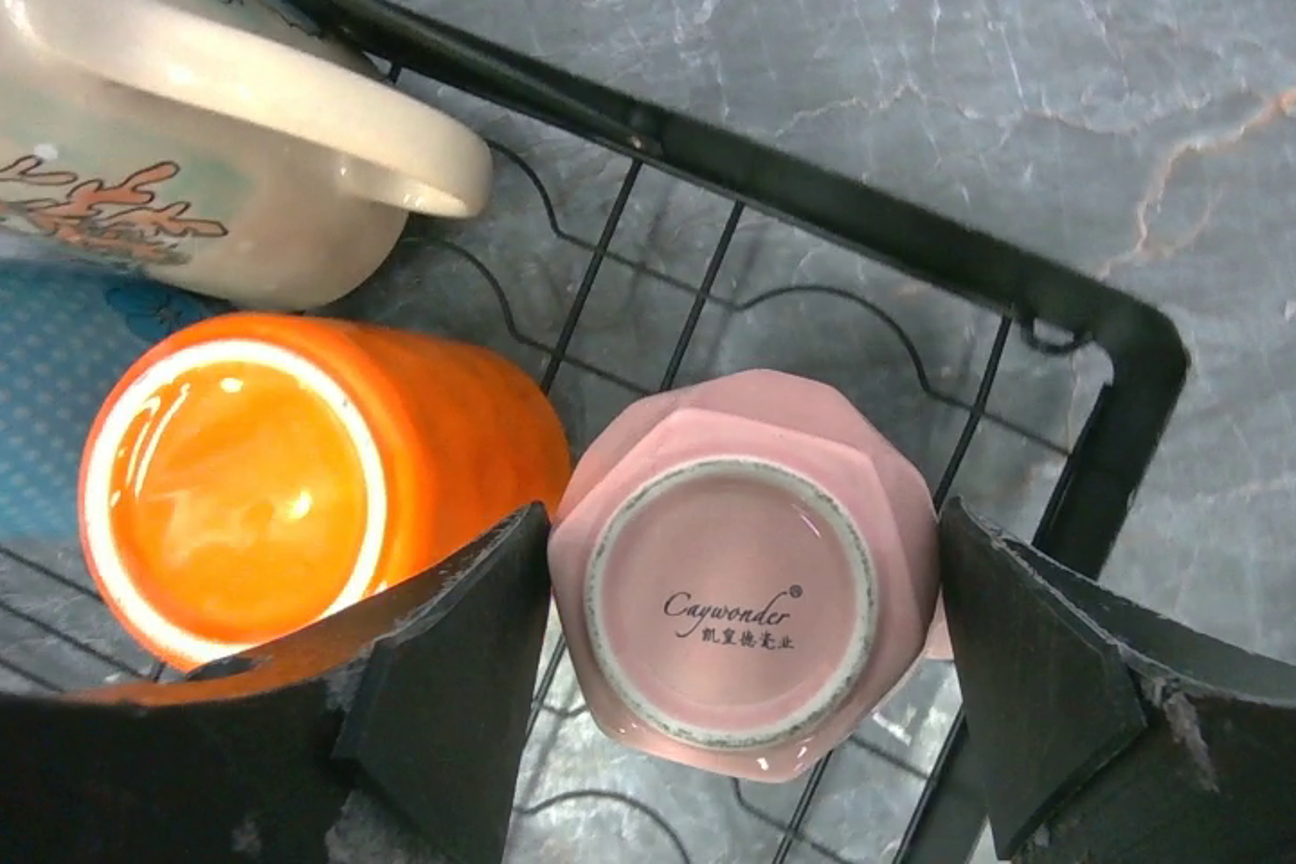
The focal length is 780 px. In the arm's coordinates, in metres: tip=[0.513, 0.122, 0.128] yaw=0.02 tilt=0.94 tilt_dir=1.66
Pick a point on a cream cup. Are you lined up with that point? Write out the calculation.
Cream cup: at (197, 171)
Going straight down, the gripper lands at: (749, 521)
Error right in the picture ≈ -0.130 m
Error up in the picture ≈ 0.080 m
Picture right, in the arm's axes = (cos(yaw), sin(yaw)) = (cos(0.02), sin(0.02)) = (1.000, 0.020)
Picture up, in the arm's axes = (-sin(yaw), cos(yaw)) = (-0.020, 1.000)
Move = error right × picture right + error up × picture up = -0.130 × (1.000, 0.020) + 0.080 × (-0.020, 1.000) = (-0.132, 0.077) m
Goal = tip + move = (0.513, 0.122) + (-0.132, 0.077) = (0.381, 0.199) m
Distance to move = √((-0.132)² + 0.077²) = 0.153 m
Lined up (within 0.02 m)? 0.153 ≥ 0.02, so no
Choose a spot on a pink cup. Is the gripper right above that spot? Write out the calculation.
Pink cup: at (733, 603)
Going straight down, the gripper lands at: (749, 521)
Error right in the picture ≈ 0.000 m
Error up in the picture ≈ -0.012 m
Picture right, in the arm's axes = (cos(yaw), sin(yaw)) = (cos(0.02), sin(0.02)) = (1.000, 0.020)
Picture up, in the arm's axes = (-sin(yaw), cos(yaw)) = (-0.020, 1.000)
Move = error right × picture right + error up × picture up = 0.000 × (1.000, 0.020) + (-0.012) × (-0.020, 1.000) = (0.000, -0.012) m
Goal = tip + move = (0.513, 0.122) + (0.000, -0.012) = (0.513, 0.110) m
Distance to move = √(0.000² + (-0.012)²) = 0.012 m
Lined up (within 0.02 m)? 0.012 < 0.02, so yes
